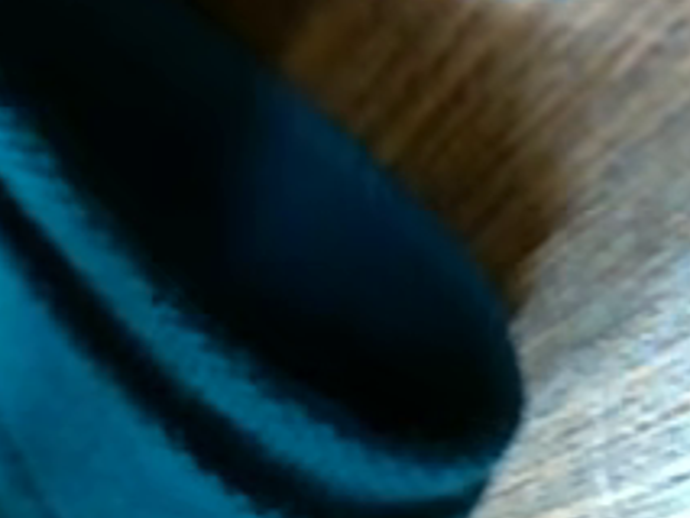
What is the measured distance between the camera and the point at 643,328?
7.5 centimetres

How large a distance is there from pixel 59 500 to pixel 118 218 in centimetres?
2.2

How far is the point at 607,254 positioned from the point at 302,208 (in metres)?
0.021

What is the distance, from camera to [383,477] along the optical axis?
68mm

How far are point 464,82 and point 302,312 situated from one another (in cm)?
1.9

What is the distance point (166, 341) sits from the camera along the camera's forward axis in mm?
67

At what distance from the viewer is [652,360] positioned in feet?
0.252

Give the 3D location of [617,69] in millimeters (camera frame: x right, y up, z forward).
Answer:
(16, 11, 65)

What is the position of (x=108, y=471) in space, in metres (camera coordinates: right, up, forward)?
(-0.016, -0.015, 0.071)

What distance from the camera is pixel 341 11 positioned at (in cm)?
7.1

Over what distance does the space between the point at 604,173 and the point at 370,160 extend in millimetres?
17

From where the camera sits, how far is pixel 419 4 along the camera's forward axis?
2.69 inches

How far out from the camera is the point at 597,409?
0.269ft

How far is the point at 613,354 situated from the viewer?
3.08 inches

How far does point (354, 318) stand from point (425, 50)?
0.018 m

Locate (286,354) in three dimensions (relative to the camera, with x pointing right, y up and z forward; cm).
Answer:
(-0.4, -0.6, 7.0)

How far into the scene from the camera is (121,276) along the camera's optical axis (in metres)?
0.067

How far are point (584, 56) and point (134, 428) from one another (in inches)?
1.45
